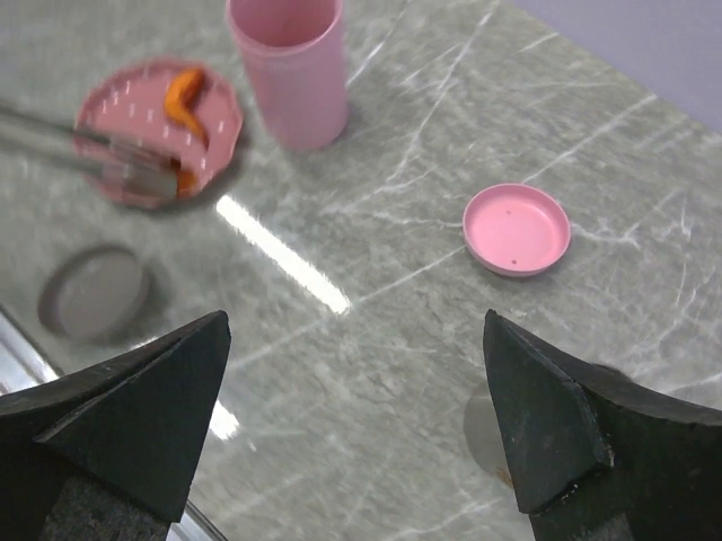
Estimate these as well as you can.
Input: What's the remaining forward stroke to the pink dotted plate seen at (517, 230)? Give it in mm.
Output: 269 millimeters
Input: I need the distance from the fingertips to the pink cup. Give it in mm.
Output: 420 millimeters
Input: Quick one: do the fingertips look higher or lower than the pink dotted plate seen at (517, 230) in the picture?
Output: Lower
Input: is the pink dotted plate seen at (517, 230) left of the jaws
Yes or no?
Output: No
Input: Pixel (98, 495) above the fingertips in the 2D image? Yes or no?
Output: No
